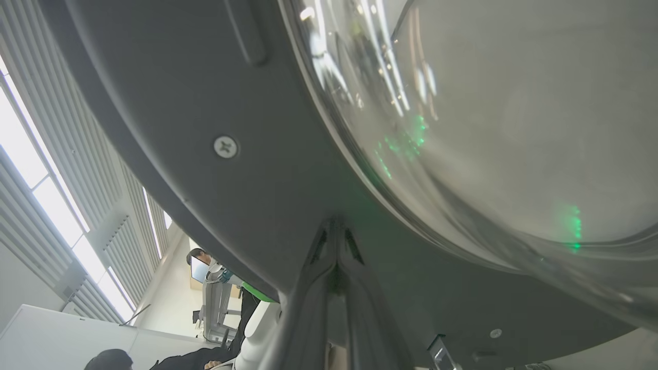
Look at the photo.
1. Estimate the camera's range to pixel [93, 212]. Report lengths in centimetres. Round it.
230 centimetres
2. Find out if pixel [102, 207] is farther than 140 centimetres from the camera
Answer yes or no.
yes
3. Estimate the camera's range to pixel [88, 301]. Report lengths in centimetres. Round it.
246 centimetres
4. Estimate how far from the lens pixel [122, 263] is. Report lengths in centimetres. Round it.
281 centimetres
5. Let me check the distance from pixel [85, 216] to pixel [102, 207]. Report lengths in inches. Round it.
6 inches
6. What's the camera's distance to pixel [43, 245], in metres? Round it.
1.92 metres
